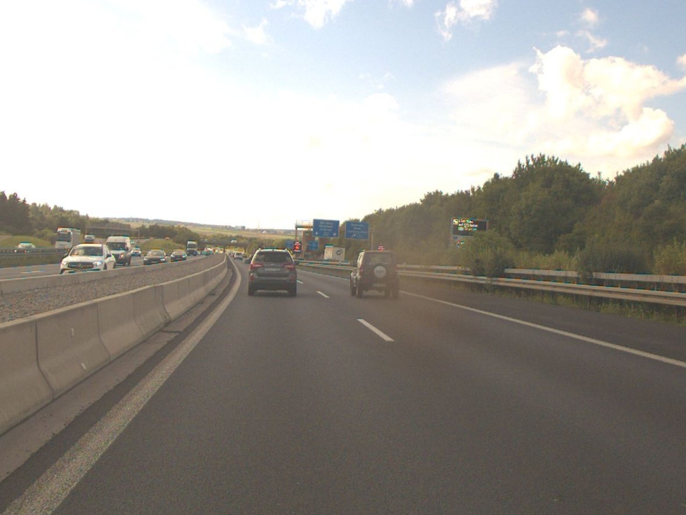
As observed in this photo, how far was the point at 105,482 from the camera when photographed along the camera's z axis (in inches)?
249

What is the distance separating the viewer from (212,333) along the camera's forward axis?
721 inches

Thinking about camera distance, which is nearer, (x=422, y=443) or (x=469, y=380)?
(x=422, y=443)

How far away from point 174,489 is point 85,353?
6.08 metres

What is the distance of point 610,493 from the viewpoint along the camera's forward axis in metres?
6.19

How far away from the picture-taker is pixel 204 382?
11381 millimetres

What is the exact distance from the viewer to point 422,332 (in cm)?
1901

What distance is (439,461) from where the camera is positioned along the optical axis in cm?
713

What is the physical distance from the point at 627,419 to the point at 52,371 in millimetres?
6163

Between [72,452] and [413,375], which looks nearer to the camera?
[72,452]

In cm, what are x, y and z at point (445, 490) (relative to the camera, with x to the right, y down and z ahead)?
(68, 149, 630)

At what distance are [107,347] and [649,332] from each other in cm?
1145

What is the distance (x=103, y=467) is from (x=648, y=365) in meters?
9.28

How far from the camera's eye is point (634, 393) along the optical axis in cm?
1072

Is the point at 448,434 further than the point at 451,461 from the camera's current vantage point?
Yes

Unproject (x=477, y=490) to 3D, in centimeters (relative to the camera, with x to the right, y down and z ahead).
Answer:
(90, 149, 630)

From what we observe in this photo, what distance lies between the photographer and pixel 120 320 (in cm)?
1496

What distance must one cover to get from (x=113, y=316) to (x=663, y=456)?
9.19 m

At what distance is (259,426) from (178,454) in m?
1.25

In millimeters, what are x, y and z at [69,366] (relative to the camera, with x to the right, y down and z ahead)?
(-3225, 1232, 10907)

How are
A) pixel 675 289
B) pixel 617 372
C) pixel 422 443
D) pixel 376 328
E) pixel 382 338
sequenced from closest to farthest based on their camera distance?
1. pixel 422 443
2. pixel 617 372
3. pixel 382 338
4. pixel 376 328
5. pixel 675 289

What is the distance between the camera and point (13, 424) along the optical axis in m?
8.11

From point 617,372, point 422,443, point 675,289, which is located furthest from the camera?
point 675,289
